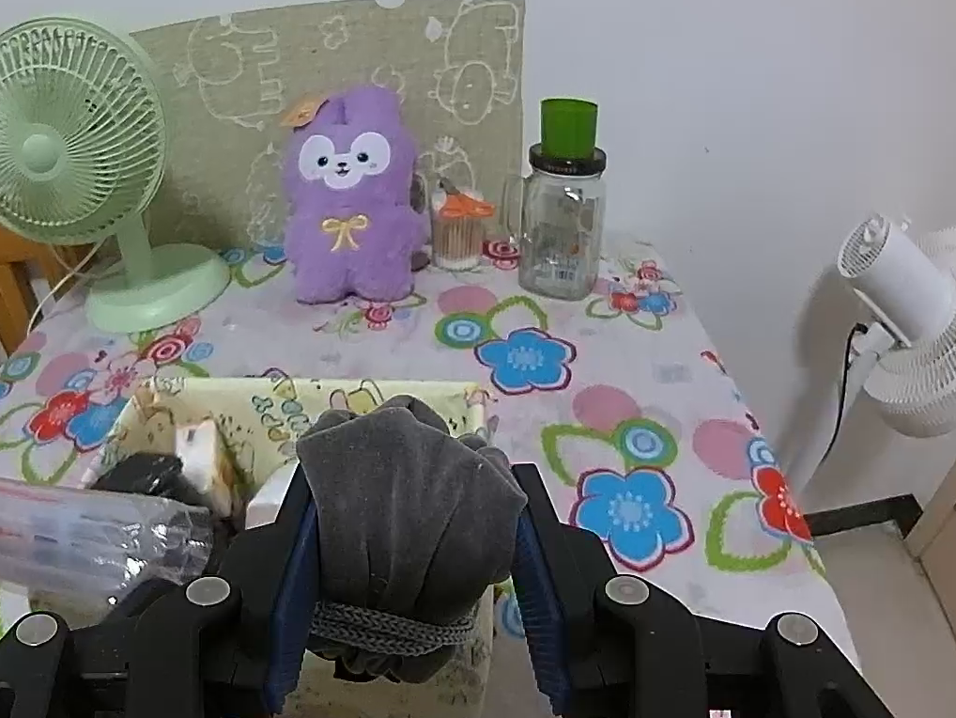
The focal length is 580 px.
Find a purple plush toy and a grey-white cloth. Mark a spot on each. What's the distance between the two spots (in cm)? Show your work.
Purple plush toy: pixel (354, 231), depth ≈ 53.6 cm
Grey-white cloth: pixel (417, 507), depth ≈ 10.4 cm
Offset in the image plane ≈ 14.1 cm
Depth offset = 53.6 - 10.4 = 43.2 cm
Distance = √(offset in the image plane² + depth offset²) = √(14.1² + 43.2²) = 45.4 cm
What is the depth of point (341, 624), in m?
0.107
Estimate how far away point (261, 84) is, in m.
0.585
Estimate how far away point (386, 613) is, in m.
0.108
